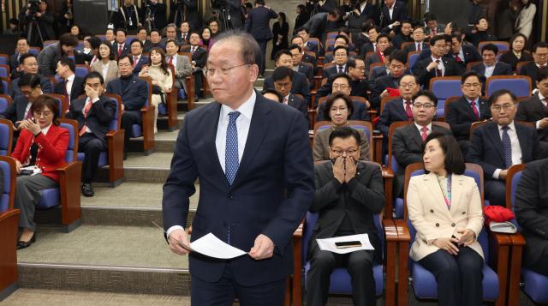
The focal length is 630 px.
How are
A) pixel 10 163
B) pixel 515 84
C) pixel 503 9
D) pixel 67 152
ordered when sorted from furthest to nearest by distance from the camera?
pixel 503 9, pixel 515 84, pixel 67 152, pixel 10 163

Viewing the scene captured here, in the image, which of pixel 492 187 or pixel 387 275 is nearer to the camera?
pixel 387 275

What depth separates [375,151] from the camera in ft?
13.8

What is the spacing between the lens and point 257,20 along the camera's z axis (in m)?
8.84

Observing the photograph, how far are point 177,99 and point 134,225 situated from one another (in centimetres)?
294

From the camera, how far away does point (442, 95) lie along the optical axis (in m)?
5.17

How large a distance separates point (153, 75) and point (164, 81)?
0.14 m

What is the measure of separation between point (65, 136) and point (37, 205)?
48cm

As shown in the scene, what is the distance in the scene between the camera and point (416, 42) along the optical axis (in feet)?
24.9

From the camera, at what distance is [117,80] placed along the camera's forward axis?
568cm

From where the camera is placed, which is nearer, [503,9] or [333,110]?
[333,110]

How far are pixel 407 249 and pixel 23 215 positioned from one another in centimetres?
223

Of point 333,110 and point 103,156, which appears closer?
point 333,110

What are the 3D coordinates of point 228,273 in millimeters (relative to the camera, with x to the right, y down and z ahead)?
(-122, 321, 1676)

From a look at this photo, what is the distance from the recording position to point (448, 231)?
2854 millimetres

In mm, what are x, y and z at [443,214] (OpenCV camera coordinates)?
(776, 283, 2891)

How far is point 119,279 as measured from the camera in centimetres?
332

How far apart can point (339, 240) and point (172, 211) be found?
4.13ft

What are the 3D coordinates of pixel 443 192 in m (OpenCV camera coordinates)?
(0.79, 0.18, 2.93)

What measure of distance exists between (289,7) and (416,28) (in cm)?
481

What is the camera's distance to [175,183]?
1731 mm

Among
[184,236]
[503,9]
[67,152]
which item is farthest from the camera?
[503,9]

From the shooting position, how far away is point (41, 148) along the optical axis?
12.9 feet
